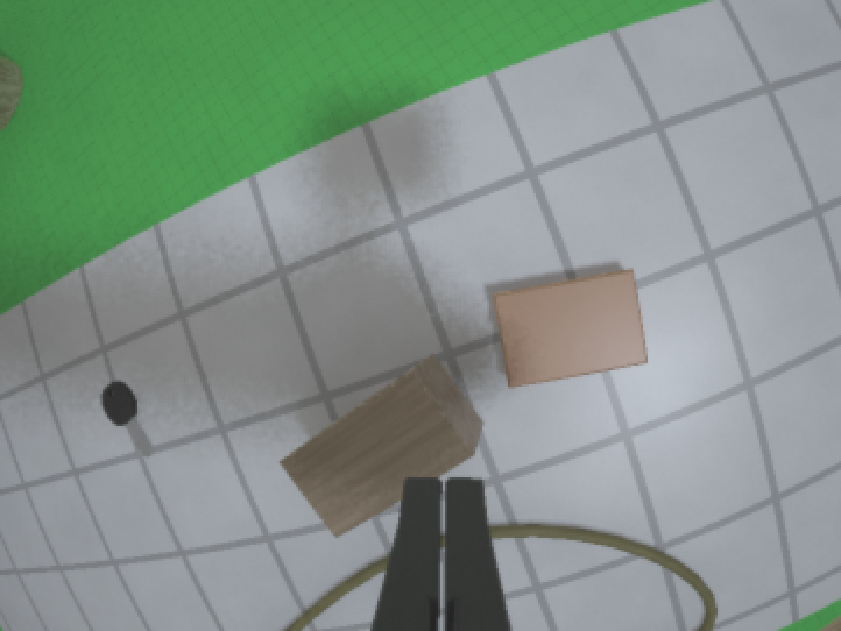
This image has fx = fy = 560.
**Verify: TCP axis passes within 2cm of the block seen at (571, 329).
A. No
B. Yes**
A

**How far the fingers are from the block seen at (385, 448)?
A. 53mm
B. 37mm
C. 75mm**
C

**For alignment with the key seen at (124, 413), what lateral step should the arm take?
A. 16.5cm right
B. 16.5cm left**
B

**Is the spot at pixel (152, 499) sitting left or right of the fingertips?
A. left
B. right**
A

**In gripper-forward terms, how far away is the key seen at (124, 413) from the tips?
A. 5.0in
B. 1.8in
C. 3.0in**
A

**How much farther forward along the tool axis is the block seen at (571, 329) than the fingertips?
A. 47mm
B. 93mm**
B

